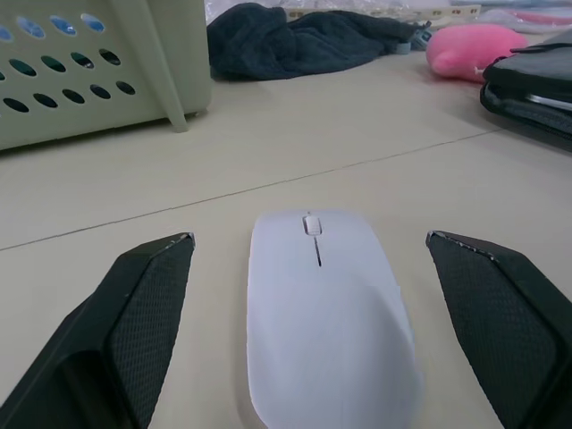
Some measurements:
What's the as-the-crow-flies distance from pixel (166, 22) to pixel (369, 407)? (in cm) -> 25.4 centimetres
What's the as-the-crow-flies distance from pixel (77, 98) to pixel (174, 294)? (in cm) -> 23.9 centimetres
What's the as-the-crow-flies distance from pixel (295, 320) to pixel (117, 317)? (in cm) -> 7.9 centimetres
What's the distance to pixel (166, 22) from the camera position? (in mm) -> Maybe 238 millimetres.
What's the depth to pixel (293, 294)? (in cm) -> 13.8 centimetres or so.
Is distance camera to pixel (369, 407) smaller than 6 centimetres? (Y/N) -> N.
